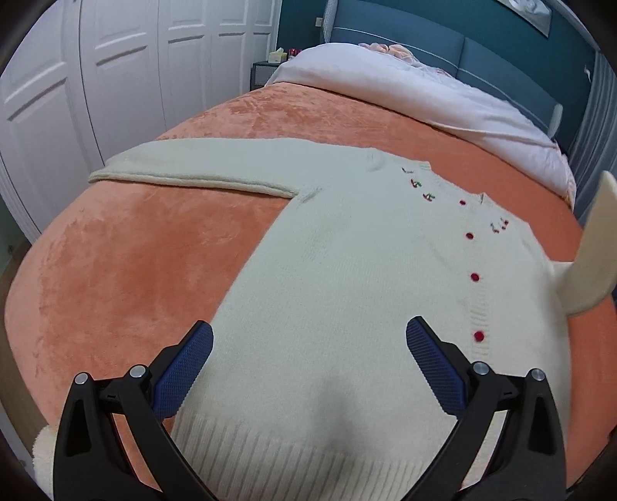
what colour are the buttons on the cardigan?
The buttons are red.
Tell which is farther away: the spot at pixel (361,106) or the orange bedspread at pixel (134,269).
The spot at pixel (361,106)
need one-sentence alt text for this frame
A robot gripper hovers over a knitted garment laid out on a bed in a bedroom.
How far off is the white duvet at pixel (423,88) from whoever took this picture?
69.4cm
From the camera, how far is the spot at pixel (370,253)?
23.3cm
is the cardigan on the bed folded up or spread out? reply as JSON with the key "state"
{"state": "spread out"}
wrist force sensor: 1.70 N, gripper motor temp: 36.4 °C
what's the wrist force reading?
1.70 N
